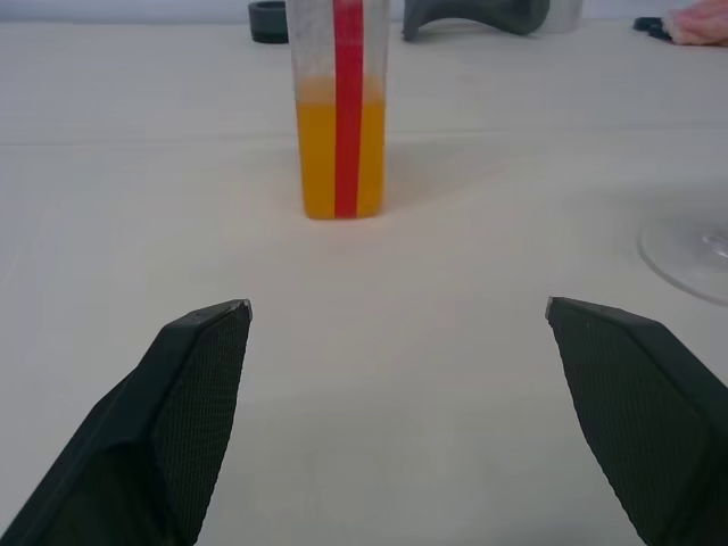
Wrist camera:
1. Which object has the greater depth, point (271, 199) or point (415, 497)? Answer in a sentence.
Between point (415, 497) and point (271, 199), the one that lies farther from the camera is point (271, 199).
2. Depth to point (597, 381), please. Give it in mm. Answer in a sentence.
The z-distance from the camera to point (597, 381) is 82 mm.
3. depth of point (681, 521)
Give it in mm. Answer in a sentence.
Point (681, 521) has a depth from the camera of 62 mm.
